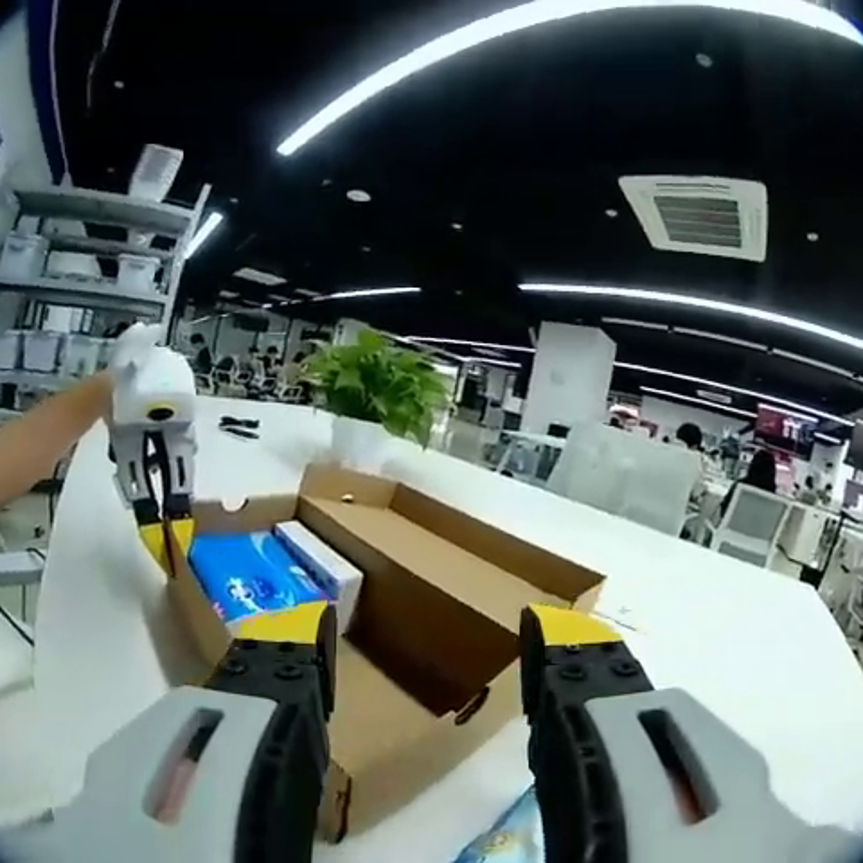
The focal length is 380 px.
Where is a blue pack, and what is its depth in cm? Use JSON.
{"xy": [247, 574], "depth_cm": 27.0}
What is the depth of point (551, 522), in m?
0.822
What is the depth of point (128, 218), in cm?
165.8
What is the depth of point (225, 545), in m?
0.307
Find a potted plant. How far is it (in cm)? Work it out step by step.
Location: (382, 391)
Opposite edges: (335, 415), (433, 370)
Size in the image = sqrt((433 - 335)^2 + (415 - 370)^2) = 108 px
True size: about 24.9 cm
Distance = focal length * true size / size in the image = 380 * 24.9 / 108 = 87.6 cm
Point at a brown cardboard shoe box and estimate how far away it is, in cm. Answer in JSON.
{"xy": [427, 655], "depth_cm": 26.0}
